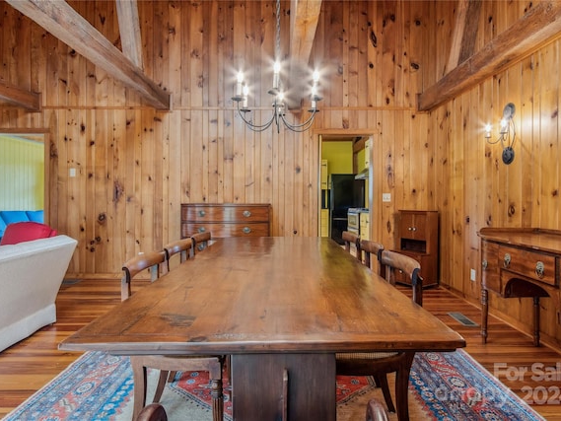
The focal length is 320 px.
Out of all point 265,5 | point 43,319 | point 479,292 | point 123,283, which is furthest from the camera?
point 265,5

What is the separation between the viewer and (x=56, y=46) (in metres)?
4.36

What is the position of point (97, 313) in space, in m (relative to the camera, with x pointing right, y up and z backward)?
(-1.76, -0.98, -3.07)

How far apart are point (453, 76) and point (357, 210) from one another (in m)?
3.43

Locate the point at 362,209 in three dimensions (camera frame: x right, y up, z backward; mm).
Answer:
(1651, 19, -6464)

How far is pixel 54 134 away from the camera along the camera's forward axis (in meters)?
4.37

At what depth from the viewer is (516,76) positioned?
2818mm

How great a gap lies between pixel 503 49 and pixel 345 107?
6.38ft

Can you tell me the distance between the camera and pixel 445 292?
381cm

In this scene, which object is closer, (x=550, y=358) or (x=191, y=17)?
(x=550, y=358)

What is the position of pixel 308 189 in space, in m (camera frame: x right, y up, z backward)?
(0.38, 0.28, -4.36)

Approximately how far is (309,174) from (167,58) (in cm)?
247

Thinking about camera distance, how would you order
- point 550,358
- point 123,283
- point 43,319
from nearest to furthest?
point 123,283 < point 550,358 < point 43,319

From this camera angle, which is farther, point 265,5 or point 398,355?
point 265,5

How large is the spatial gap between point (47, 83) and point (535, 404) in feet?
19.5

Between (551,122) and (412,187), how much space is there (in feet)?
6.51

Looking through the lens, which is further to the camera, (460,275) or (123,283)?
(460,275)

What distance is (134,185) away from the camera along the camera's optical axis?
4.38 metres

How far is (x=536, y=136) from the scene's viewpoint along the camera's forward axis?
2.57 metres

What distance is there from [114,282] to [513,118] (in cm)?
475

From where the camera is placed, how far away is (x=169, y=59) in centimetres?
433

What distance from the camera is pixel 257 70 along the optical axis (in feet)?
14.2

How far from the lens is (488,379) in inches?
76.4
